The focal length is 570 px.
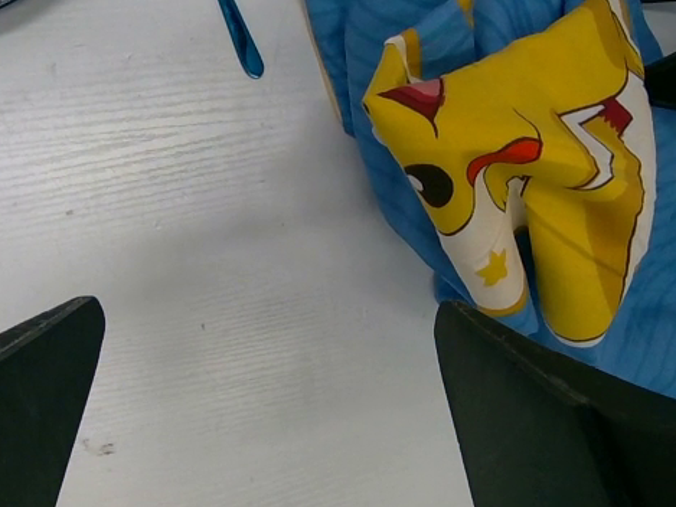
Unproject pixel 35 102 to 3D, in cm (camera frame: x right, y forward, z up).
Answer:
(-15.3, 27.1, 7.6)

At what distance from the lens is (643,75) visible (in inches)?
10.72

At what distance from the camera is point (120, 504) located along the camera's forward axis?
11.86 inches

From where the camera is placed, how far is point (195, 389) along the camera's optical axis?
12.08 inches

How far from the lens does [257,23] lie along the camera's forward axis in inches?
11.72

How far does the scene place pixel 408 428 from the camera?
0.344m

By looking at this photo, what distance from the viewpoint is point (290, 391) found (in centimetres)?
32.2

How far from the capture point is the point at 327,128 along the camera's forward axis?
0.314 metres

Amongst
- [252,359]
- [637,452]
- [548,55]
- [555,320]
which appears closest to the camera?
[637,452]

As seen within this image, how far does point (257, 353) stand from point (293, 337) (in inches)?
0.87

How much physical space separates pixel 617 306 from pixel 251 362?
18.4cm

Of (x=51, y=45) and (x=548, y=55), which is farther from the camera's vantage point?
(x=51, y=45)

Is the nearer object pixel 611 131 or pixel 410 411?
pixel 611 131

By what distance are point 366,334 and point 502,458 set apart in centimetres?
22.4

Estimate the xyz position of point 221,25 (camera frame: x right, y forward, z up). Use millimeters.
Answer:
(-62, 293, 121)

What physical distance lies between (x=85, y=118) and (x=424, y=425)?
10.24 inches

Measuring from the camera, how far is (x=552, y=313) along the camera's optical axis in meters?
0.266

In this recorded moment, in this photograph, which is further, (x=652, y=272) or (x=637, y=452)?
(x=652, y=272)

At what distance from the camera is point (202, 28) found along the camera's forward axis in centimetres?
29.0

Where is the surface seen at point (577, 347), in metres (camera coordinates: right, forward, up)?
(0.111, 0.272, -0.044)

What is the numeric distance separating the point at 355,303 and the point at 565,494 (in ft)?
0.803

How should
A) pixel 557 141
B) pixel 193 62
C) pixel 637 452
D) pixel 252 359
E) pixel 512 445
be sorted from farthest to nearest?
1. pixel 252 359
2. pixel 193 62
3. pixel 557 141
4. pixel 512 445
5. pixel 637 452

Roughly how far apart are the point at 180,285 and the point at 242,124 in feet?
0.307
